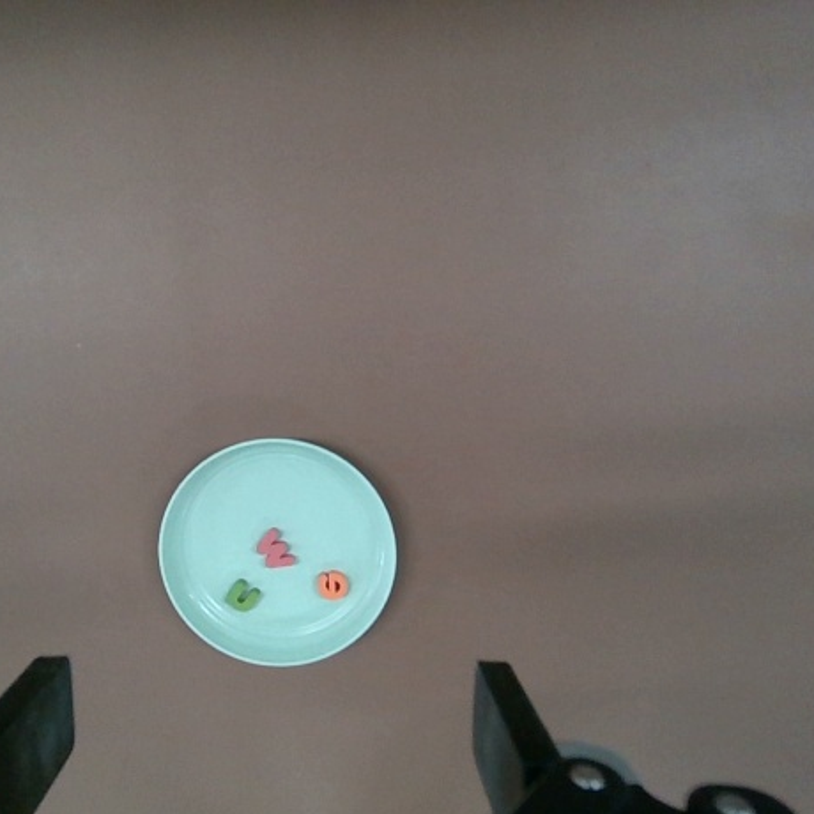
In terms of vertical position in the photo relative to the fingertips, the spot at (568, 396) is further up.
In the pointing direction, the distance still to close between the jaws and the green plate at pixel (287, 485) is 415 mm.
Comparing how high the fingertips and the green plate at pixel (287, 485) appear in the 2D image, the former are lower.
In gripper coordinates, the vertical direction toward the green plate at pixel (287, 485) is down.
